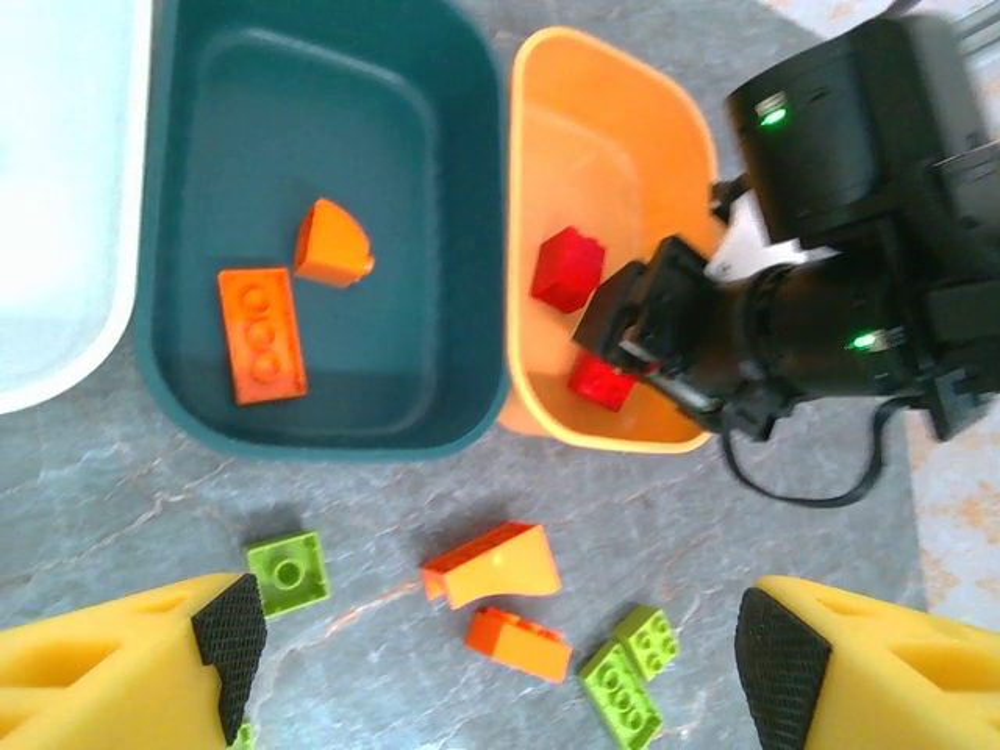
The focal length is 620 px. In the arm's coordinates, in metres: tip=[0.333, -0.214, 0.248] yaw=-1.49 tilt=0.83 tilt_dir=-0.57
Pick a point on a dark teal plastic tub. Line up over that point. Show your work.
Dark teal plastic tub: at (391, 188)
Where the gripper would land: (233, 528)
Offset right in the picture ~ 0.075 m
Offset up in the picture ~ 0.191 m
Picture right, in the arm's axes = (cos(yaw), sin(yaw)) = (cos(-1.49), sin(-1.49)) = (0.081, -0.997)
Picture up, in the arm's axes = (-sin(yaw), cos(yaw)) = (0.997, 0.081)
Move = offset right * picture right + offset up * picture up = 0.075 * (0.081, -0.997) + 0.191 * (0.997, 0.081) = (0.197, -0.059) m
Goal = tip + move = (0.333, -0.214) + (0.197, -0.059) = (0.530, -0.273) m
Length of the move = sqrt(0.197**2 + (-0.059)**2) = 0.206 m
Lined up already (within 0.02 m)? 0.206 >= 0.02, so no
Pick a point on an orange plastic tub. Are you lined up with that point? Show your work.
Orange plastic tub: at (594, 141)
Where the gripper would land: (233, 528)
Offset right in the picture ~ 0.225 m
Offset up in the picture ~ 0.262 m
Picture right, in the arm's axes = (cos(yaw), sin(yaw)) = (cos(-1.49), sin(-1.49)) = (0.081, -0.997)
Picture up, in the arm's axes = (-sin(yaw), cos(yaw)) = (0.997, 0.081)
Move = offset right * picture right + offset up * picture up = 0.225 * (0.081, -0.997) + 0.262 * (0.997, 0.081) = (0.279, -0.203) m
Goal = tip + move = (0.333, -0.214) + (0.279, -0.203) = (0.612, -0.417) m
Length of the move = sqrt(0.279**2 + (-0.203)**2) = 0.345 m
Lined up (within 0.02 m)? 0.345 >= 0.02, so no
